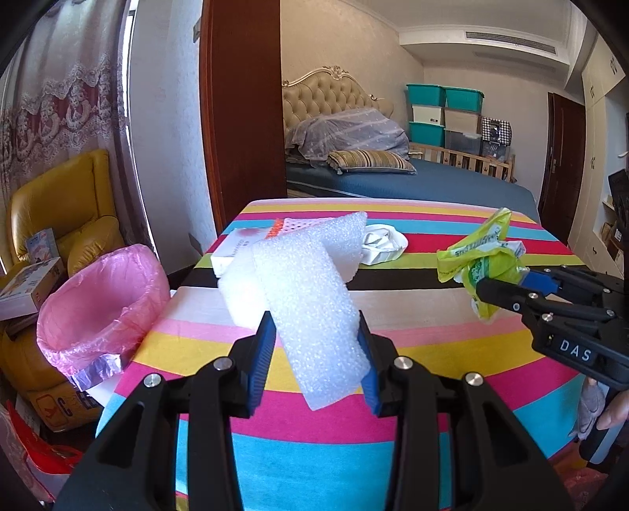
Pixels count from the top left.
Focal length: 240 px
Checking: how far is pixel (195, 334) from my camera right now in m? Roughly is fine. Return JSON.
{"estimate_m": 0.2}
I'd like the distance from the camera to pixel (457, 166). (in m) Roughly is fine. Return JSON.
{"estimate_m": 2.9}
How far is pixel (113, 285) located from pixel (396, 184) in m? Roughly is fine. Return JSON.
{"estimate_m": 1.3}
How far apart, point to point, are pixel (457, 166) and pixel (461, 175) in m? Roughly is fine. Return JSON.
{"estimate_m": 1.7}
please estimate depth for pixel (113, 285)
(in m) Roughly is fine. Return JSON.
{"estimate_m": 0.3}
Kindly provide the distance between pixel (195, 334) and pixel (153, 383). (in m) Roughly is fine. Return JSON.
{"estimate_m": 0.2}
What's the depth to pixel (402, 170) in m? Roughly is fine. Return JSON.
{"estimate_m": 1.5}
